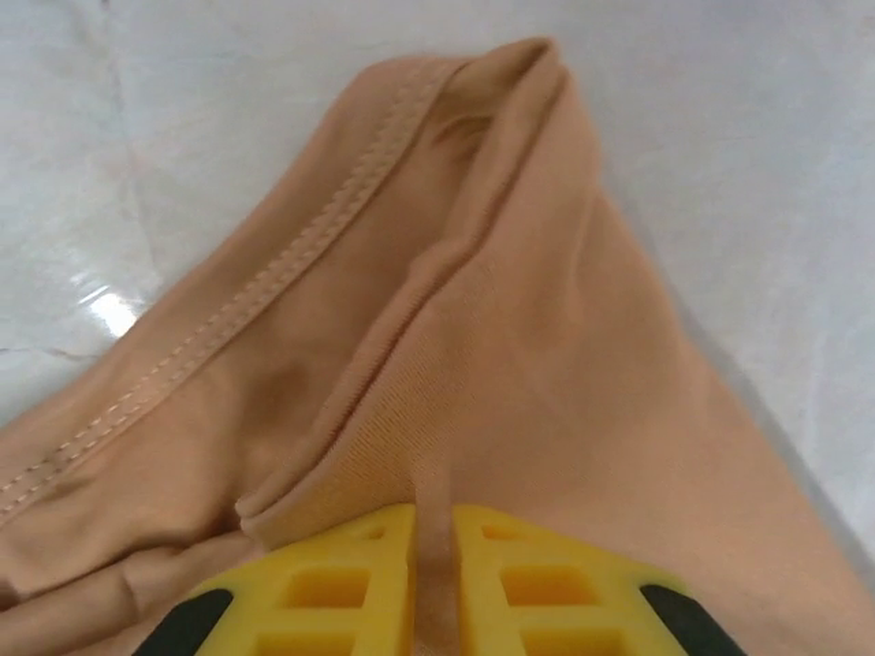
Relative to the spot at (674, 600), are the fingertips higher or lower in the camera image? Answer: The fingertips are higher in the camera image.
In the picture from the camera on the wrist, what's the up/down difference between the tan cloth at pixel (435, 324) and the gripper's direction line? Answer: To bring the jaws onto the tan cloth vertically in the wrist view, the gripper should travel 3.5 cm up.
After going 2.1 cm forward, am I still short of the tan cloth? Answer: No
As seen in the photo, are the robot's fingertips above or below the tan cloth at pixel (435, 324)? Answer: The robot's fingertips appear below the tan cloth at pixel (435, 324) in the photo.
